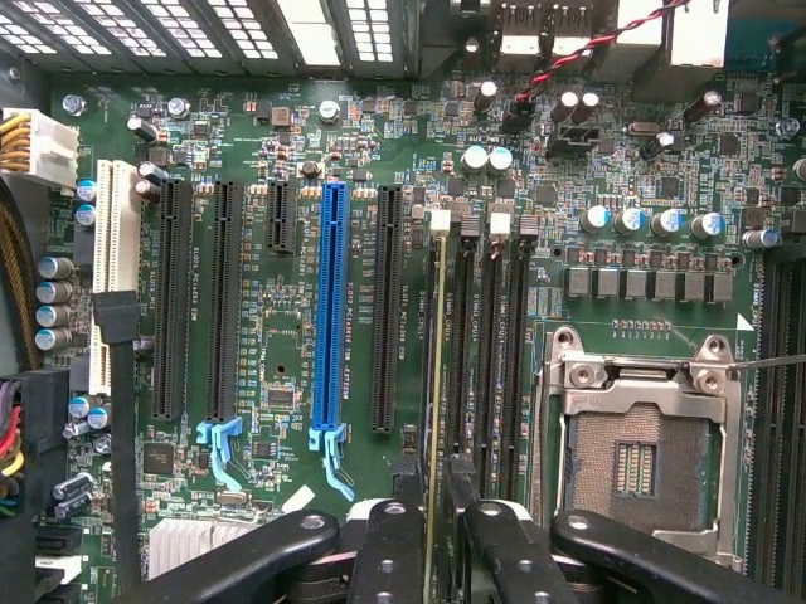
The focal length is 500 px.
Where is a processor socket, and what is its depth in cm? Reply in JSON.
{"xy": [636, 459], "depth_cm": 18.4}
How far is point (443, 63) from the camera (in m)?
0.188
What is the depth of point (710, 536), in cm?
18.1
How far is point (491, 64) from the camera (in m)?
0.185
